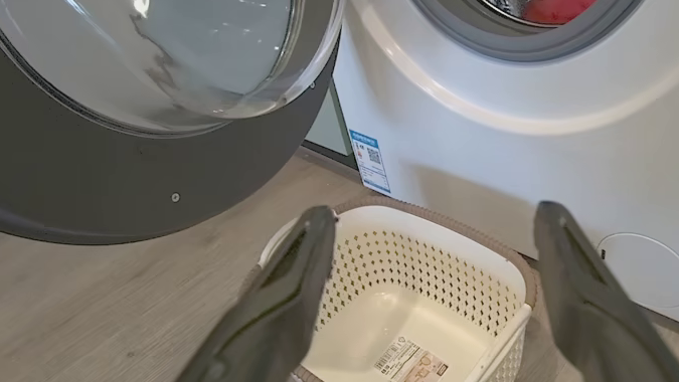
the washing machine door located at (39, 179) depth (from camera) (millimeters) = 351
point (48, 256) depth (from camera) (millimeters) = 1031
point (384, 27) depth (from camera) (millimeters) = 627
point (583, 174) depth (from camera) (millimeters) = 508
point (643, 127) depth (from camera) (millimeters) = 420
point (136, 328) depth (from camera) (millimeters) = 807
